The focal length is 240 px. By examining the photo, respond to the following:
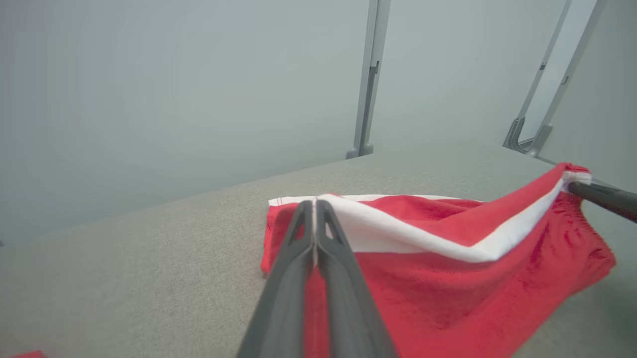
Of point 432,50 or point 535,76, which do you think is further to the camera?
point 535,76

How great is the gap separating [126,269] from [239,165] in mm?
429

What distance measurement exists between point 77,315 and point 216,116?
0.442 m

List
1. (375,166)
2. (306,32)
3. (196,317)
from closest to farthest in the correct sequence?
(196,317), (375,166), (306,32)

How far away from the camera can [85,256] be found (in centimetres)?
24.7

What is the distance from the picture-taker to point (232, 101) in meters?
0.557

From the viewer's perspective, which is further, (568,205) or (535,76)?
(535,76)

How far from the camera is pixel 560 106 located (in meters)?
1.065

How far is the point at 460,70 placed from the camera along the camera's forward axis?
34.74 inches

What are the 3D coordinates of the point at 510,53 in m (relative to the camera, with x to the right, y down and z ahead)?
(0.782, -0.481, 0.950)

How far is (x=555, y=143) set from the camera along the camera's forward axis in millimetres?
1106

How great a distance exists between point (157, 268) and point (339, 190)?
23.4cm

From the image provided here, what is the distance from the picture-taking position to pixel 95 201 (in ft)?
1.708

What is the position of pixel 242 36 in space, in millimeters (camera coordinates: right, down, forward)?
(-153, -283, 502)

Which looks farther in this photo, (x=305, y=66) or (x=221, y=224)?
(x=305, y=66)

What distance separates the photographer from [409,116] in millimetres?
890

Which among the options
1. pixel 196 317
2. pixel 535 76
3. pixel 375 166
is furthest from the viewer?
pixel 535 76

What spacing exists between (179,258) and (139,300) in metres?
0.048

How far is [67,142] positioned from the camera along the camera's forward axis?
440mm

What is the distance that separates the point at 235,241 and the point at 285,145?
1.465 feet

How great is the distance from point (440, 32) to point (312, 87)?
1.573 ft

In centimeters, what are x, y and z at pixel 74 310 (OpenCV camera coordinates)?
(-20.5, 11.6, 19.7)

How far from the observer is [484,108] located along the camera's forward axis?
3.462 ft
